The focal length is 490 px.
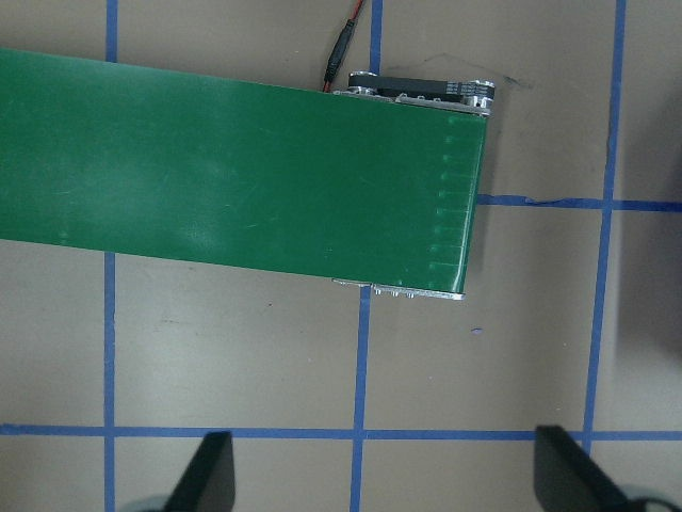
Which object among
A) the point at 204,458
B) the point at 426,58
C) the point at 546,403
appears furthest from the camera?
the point at 546,403

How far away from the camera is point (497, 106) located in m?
0.48

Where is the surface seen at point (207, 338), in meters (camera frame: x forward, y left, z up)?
(0.483, 0.137, -0.084)

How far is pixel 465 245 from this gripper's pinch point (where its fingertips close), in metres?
0.28

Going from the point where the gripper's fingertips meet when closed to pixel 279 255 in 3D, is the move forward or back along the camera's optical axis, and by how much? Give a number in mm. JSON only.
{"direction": "forward", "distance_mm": 251}

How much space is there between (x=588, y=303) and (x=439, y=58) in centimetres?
28.9

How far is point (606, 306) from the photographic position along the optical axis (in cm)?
50.7

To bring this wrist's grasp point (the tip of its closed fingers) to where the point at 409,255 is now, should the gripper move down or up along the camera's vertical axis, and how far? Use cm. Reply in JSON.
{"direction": "up", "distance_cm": 5.8}

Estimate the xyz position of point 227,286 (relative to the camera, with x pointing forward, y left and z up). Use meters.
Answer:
(0.480, 0.117, -0.033)

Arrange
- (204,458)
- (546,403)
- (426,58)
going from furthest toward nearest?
(546,403) → (426,58) → (204,458)

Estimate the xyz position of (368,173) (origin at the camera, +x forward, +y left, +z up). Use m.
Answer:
(0.409, -0.017, 0.066)

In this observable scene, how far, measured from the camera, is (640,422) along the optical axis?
0.52 m

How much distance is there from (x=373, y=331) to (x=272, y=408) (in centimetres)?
12.7

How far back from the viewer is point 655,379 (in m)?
0.52

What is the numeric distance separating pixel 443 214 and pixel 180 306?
0.27 metres

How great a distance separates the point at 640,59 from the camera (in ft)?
1.59

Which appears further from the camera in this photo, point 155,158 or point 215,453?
point 155,158

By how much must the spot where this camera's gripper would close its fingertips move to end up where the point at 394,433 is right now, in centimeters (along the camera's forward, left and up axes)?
(34.5, -3.8, -12.5)

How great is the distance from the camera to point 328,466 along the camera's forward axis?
1.650ft

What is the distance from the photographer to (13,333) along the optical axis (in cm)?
47.1

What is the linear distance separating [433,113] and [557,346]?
27.6 cm

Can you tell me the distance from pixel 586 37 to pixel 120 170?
17.67 inches

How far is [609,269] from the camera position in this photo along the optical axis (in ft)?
1.65

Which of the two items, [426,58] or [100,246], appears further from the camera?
[426,58]

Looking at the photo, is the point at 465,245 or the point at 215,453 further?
the point at 465,245

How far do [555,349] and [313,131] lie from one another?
1.082 ft

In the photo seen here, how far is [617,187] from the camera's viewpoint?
49.6 cm
